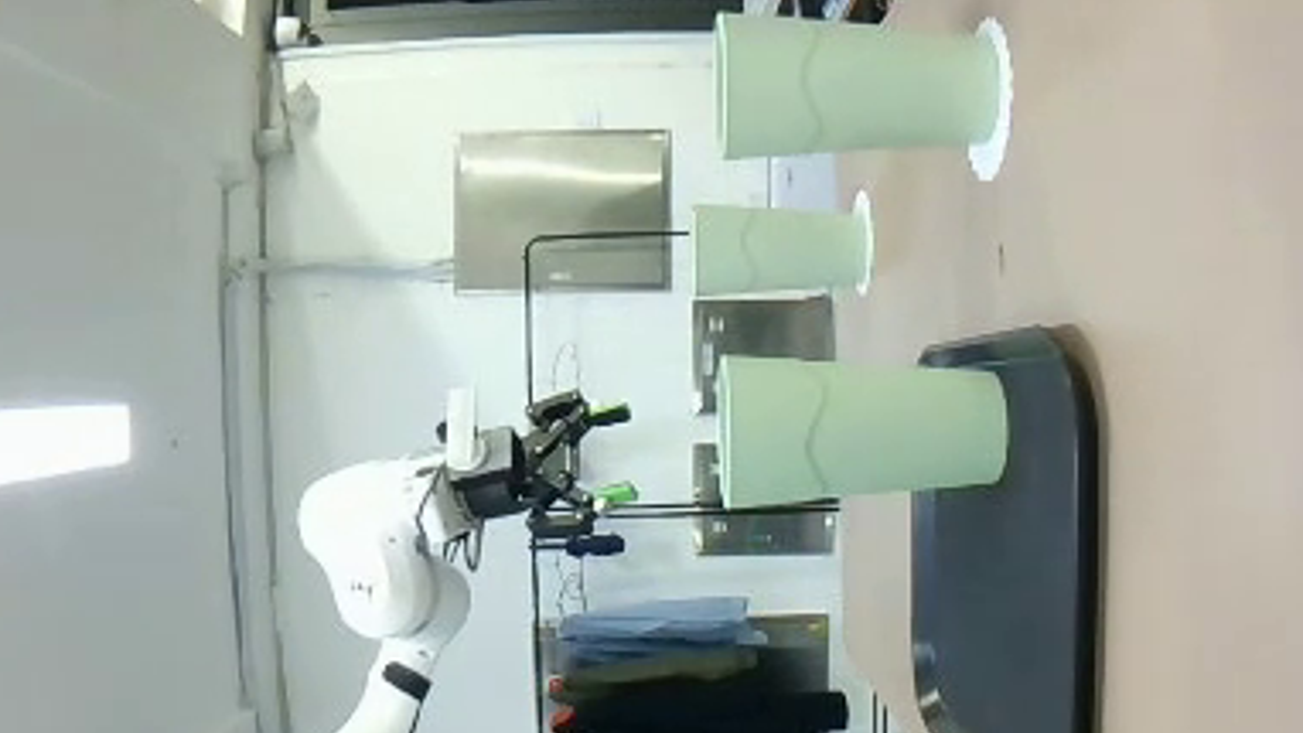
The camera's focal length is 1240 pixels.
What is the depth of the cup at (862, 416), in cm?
67.9
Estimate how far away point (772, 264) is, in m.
1.07
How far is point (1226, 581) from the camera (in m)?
0.42
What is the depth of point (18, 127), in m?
2.55
